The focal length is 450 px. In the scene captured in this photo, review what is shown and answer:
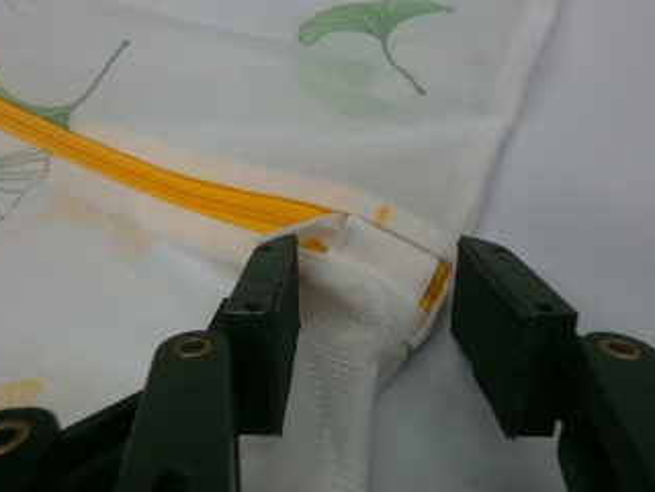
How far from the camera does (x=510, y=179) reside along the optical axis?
0.122m

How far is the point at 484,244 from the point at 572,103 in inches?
3.59

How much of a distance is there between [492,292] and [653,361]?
0.025 metres

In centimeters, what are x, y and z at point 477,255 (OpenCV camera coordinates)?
(2.9, 0.2, 8.5)

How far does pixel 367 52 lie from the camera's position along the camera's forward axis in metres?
0.173

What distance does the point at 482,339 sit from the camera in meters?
0.082

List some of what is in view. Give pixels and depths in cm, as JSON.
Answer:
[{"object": "orange zipper", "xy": [140, 179], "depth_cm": 14.1}]

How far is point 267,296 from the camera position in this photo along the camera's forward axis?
0.075 meters

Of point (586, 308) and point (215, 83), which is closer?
point (586, 308)

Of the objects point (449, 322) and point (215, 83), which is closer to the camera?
point (449, 322)

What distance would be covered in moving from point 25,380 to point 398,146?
11.3cm

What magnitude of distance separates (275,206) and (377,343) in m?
0.049

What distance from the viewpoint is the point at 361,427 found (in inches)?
3.55

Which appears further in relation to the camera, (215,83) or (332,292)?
(215,83)

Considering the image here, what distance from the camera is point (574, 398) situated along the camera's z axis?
6.4 cm

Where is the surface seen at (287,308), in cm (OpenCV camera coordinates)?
(-0.7, 1.1, 8.2)

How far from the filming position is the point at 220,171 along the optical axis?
138 millimetres

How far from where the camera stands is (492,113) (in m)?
0.142
